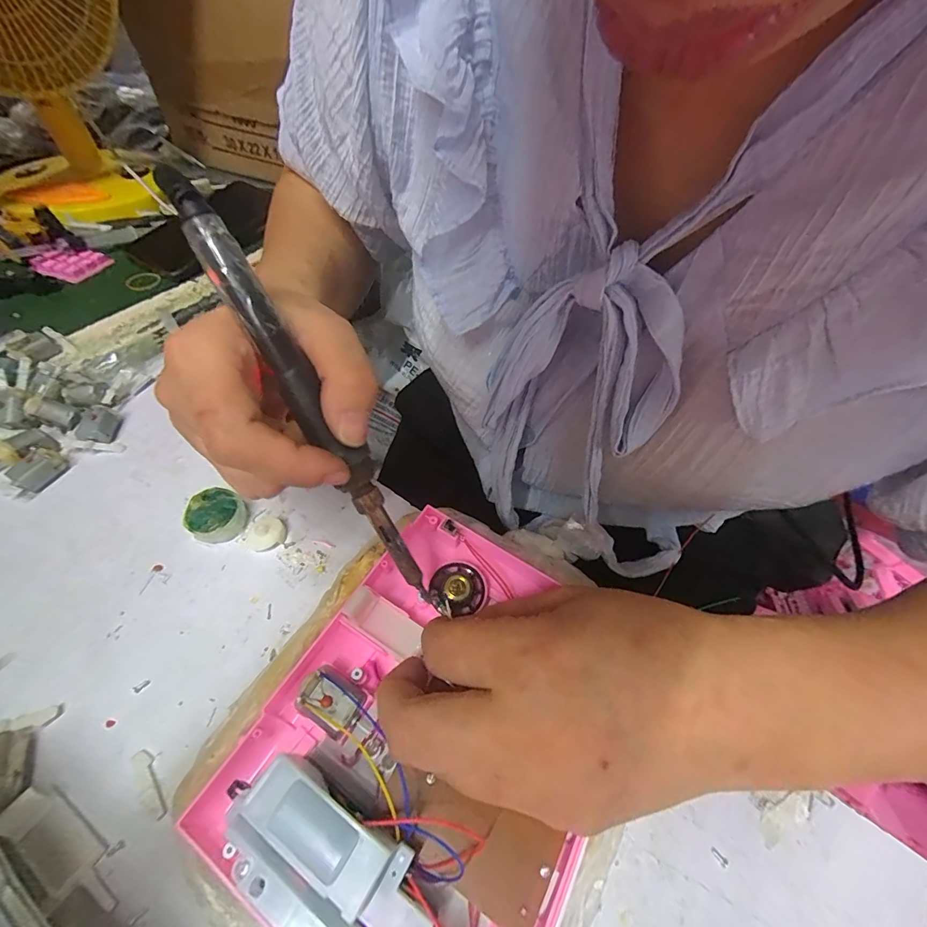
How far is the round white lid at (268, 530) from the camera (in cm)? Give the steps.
Edge pixels: (244, 533), (287, 533)
Real size ≈ 2.8 cm
Apparent size = 287 - 244 = 43 px
Focal length ≈ 430 px
Depth = focal length × real size / apparent size = 430 × 2.8 / 43 = 28.0 cm
